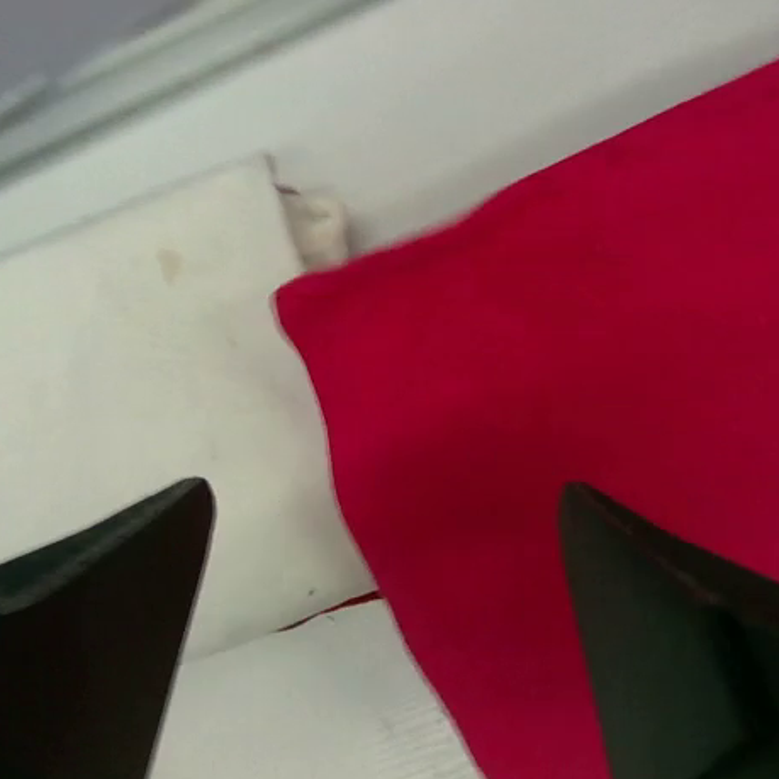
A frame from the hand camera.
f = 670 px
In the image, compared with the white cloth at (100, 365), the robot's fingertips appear lower.
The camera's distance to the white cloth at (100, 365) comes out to 30.6 centimeters.
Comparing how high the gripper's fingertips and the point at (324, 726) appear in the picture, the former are higher.
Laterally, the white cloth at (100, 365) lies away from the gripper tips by 13.7 centimeters left.
